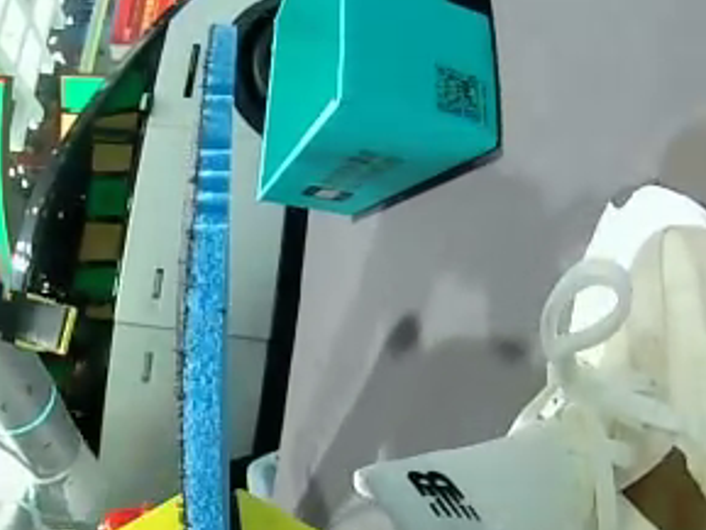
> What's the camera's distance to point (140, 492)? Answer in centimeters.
Maybe 233.7cm.
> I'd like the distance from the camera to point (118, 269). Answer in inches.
About 96.0in from the camera.
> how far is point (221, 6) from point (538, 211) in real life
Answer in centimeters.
Around 293.2cm.
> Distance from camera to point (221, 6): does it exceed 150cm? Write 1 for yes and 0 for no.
1
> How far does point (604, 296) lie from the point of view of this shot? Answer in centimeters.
Somewhere near 20.3cm.
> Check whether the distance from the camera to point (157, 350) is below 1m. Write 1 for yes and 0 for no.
0
